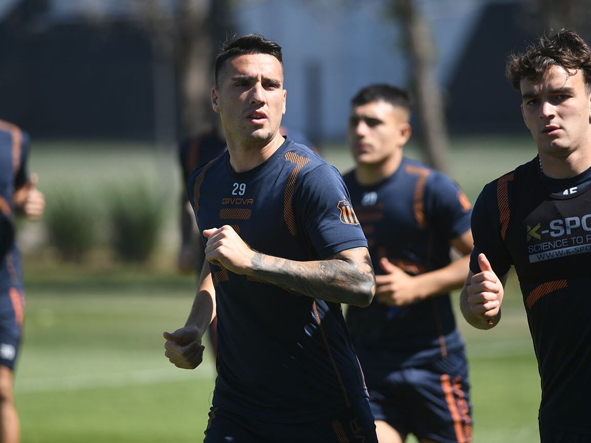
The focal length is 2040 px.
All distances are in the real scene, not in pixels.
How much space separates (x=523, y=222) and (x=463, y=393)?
3.93 metres

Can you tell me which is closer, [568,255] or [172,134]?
[568,255]

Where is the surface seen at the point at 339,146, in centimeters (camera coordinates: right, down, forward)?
(144, -246, 6720)

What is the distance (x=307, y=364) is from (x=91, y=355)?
17352 mm

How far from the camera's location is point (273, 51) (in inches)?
371

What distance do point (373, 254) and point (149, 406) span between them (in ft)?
25.7

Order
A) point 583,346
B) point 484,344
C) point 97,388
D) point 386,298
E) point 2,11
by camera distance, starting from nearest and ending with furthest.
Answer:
1. point 583,346
2. point 386,298
3. point 97,388
4. point 484,344
5. point 2,11

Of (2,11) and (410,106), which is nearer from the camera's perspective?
(410,106)

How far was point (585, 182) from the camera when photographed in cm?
862

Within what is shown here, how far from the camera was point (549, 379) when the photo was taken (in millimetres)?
8678

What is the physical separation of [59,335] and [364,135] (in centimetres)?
1708

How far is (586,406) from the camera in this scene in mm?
8421

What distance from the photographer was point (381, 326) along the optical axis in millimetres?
12355

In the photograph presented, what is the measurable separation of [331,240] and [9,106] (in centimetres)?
6038

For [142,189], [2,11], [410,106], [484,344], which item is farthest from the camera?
[2,11]

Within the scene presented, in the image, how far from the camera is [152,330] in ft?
98.4

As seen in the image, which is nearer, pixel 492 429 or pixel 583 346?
pixel 583 346

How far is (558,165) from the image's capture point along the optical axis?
8.70 metres

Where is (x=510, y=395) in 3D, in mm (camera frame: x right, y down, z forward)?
(2172, 1757, 20529)

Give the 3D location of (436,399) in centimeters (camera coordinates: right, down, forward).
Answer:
(85, 107, 1224)

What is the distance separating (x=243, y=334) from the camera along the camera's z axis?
360 inches

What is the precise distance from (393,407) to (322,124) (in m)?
47.1

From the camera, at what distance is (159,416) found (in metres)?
19.1
